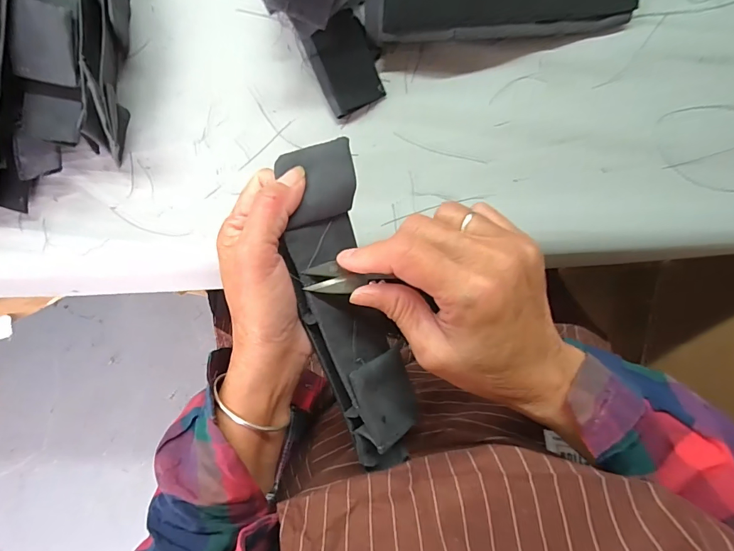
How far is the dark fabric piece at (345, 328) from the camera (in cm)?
24.7
